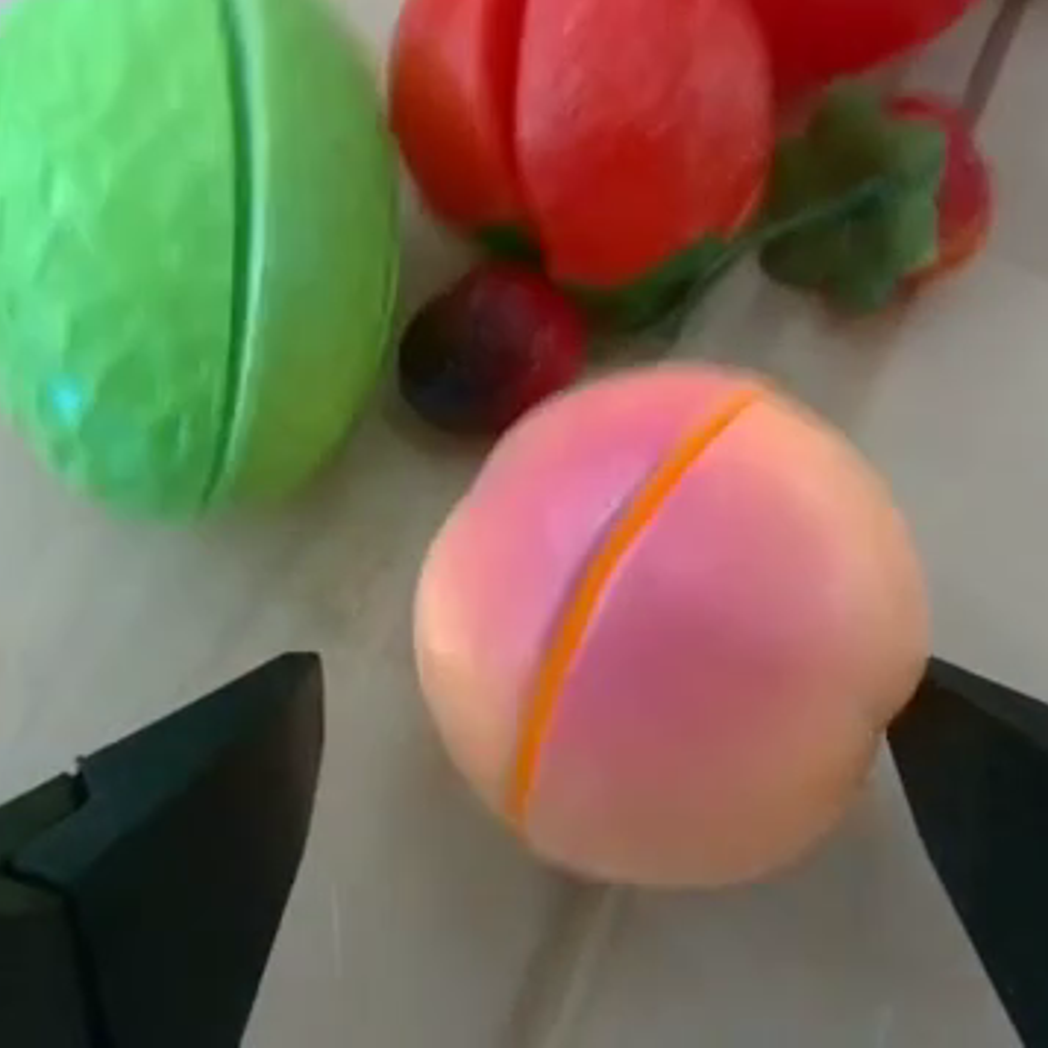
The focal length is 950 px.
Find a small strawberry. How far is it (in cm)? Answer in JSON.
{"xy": [494, 344], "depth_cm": 11.2}
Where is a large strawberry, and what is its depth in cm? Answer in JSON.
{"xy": [579, 95], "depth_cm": 10.2}
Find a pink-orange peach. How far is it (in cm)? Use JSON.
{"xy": [670, 626], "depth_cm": 8.6}
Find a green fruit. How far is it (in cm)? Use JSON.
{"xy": [174, 180], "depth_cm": 9.3}
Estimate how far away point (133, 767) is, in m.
0.076
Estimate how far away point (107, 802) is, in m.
0.069
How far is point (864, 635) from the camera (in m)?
0.089
